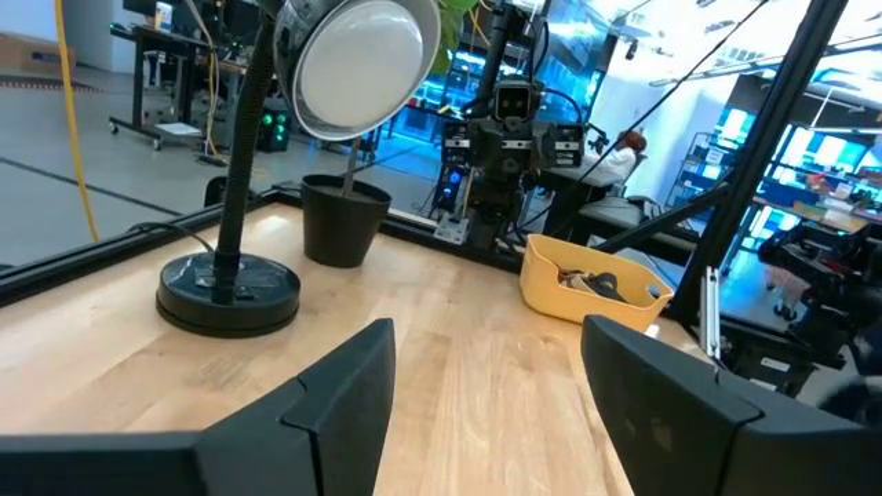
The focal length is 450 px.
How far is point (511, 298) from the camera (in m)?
0.656
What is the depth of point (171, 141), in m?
4.050
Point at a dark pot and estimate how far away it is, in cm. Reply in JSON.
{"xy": [341, 219], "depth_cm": 55.2}
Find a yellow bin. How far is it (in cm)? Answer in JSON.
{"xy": [556, 301], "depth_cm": 61.2}
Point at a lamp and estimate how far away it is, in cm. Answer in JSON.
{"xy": [350, 47], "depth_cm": 28.7}
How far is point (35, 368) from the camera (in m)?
0.300
